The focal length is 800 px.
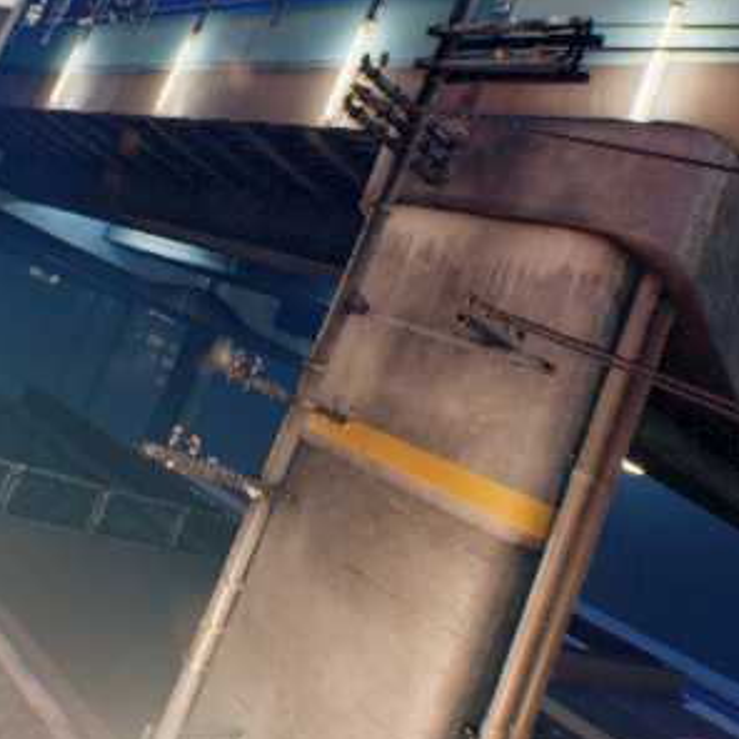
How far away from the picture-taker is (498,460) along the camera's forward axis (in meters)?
8.90

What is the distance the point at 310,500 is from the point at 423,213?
12.6 ft

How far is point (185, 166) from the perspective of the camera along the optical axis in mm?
20003

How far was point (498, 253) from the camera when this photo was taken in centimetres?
954

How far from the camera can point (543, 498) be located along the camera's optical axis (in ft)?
29.0

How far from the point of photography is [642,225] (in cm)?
864

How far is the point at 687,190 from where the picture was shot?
8.66 m

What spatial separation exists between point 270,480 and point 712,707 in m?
38.8

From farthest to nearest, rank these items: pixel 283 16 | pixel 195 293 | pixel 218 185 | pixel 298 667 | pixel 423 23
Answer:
pixel 195 293, pixel 218 185, pixel 283 16, pixel 423 23, pixel 298 667

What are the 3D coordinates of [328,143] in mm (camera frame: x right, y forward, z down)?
(-756, 14048, -4108)

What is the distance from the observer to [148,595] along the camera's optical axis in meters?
16.7

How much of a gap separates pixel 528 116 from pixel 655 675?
30.4 m

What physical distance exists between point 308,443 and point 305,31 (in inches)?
311

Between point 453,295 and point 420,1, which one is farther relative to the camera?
point 420,1

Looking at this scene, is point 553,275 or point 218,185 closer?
point 553,275

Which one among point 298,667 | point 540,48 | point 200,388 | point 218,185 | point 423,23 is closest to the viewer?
point 540,48

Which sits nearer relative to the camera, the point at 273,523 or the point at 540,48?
the point at 540,48

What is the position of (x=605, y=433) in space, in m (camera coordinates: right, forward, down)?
(2.32, 8.95, 0.55)

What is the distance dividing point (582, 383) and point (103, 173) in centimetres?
1864

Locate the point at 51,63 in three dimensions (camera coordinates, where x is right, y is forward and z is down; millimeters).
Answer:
(-8734, 19907, -8406)

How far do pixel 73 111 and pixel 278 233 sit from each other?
20.4ft

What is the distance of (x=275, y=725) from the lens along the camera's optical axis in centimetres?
958

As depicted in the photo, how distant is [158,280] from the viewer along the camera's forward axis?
34.8 metres
